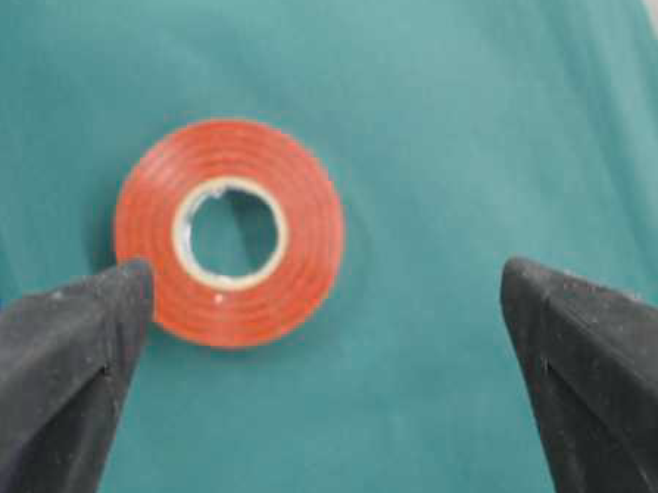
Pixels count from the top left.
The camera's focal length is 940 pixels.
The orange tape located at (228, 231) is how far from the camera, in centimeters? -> 33 cm
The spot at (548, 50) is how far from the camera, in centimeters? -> 33 cm
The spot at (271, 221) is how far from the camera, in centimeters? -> 32 cm
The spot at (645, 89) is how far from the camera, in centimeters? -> 33 cm
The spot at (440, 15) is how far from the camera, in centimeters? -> 33 cm
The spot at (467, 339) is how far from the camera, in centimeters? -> 33 cm
